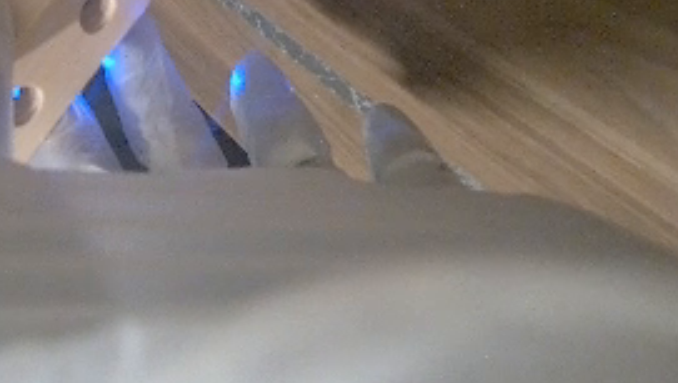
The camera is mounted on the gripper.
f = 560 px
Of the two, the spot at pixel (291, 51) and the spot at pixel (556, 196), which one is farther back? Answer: spot at pixel (291, 51)
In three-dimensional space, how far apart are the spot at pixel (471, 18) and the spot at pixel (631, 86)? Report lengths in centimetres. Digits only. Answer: 4.1
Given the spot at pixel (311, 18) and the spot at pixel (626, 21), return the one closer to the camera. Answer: spot at pixel (626, 21)
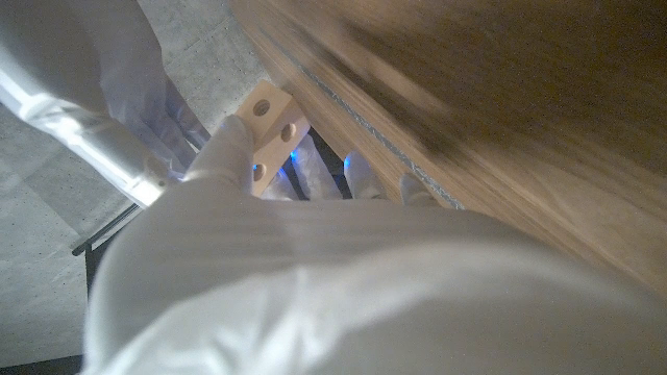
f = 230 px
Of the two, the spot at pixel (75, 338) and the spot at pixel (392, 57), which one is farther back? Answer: spot at pixel (75, 338)
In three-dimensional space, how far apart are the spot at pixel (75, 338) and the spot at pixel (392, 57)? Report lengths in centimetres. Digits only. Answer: 161.6
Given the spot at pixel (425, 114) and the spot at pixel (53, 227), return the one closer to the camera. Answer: spot at pixel (425, 114)
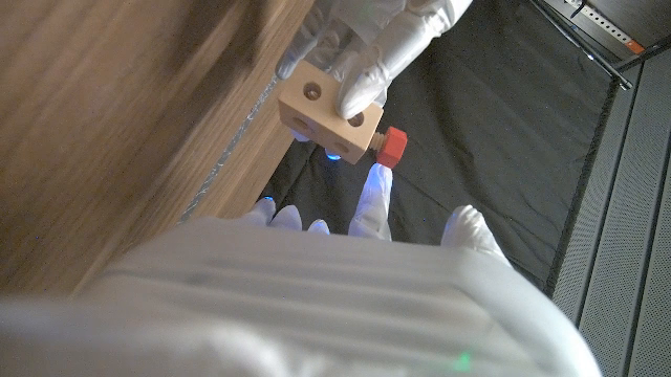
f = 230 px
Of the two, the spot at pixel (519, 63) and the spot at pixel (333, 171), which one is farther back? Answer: spot at pixel (519, 63)
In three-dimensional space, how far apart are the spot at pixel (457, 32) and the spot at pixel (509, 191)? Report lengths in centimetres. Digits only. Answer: 45.6
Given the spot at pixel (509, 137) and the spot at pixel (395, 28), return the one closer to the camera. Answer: spot at pixel (395, 28)
